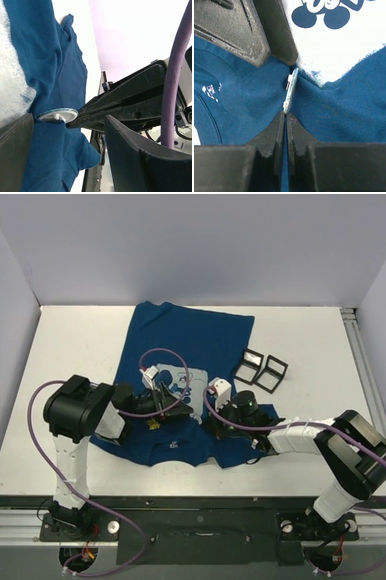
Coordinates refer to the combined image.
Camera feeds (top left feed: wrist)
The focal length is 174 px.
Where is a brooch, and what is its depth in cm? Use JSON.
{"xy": [57, 115], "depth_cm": 16.8}
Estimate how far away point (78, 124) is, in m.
0.193
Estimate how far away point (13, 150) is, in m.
0.101
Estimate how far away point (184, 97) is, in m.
0.185
